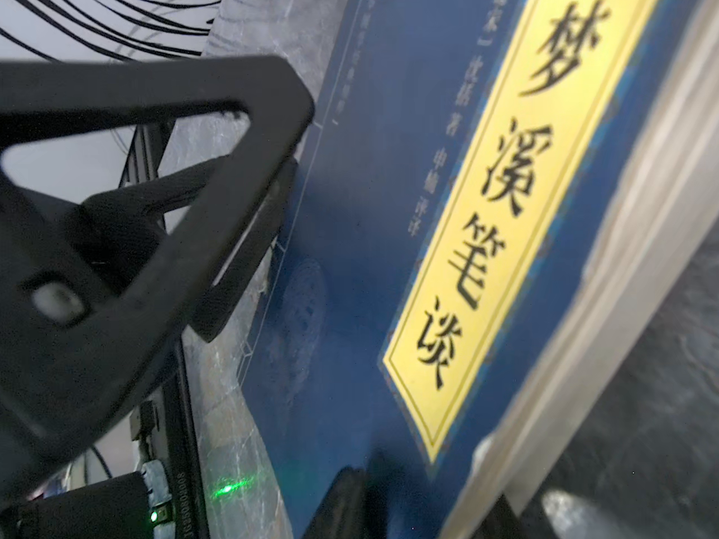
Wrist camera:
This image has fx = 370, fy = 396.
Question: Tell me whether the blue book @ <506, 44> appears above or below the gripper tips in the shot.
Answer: Above.

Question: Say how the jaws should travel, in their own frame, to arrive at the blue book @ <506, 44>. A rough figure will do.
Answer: Right by 2 cm, up by 9 cm and forward by 2 cm.

